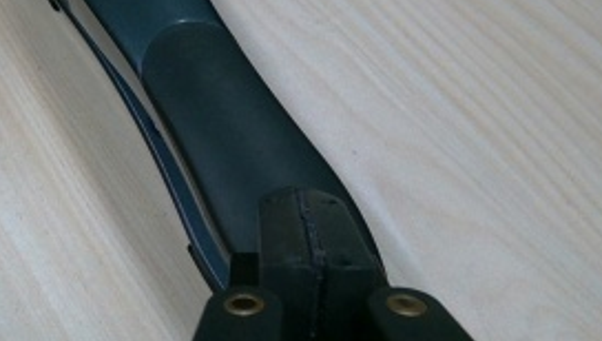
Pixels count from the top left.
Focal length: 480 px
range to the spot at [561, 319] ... 18.8 centimetres
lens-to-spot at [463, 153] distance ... 20.9 centimetres
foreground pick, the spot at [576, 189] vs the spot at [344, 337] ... the spot at [344, 337]
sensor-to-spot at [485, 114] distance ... 21.7 centimetres
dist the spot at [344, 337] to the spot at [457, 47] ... 18.1 centimetres
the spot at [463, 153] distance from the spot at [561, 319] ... 7.3 centimetres
